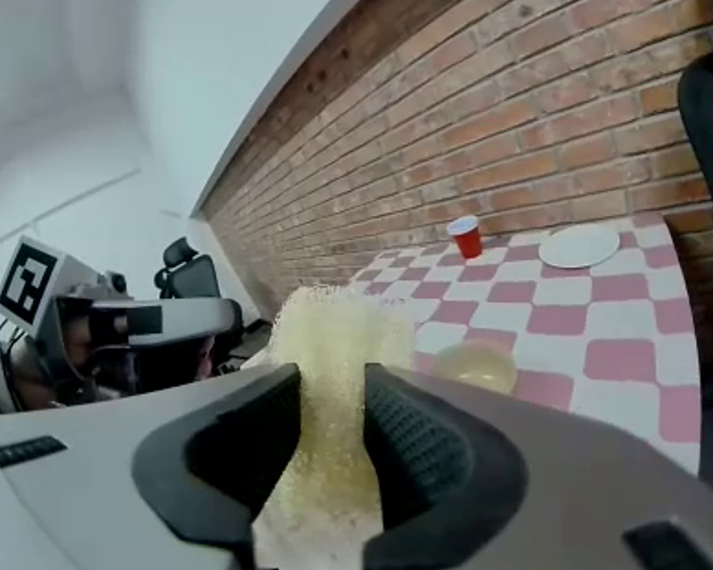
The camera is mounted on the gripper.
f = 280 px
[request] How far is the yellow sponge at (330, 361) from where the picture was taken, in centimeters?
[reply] Around 12.4 cm.
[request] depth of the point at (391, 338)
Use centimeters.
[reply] Around 13.6 cm.
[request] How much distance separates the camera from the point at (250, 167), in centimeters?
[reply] Around 137.5 cm.
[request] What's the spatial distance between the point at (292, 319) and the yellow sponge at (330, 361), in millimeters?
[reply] Around 26 mm.
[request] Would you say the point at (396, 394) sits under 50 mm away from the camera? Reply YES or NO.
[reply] NO.
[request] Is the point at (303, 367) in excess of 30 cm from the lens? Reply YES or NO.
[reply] NO.
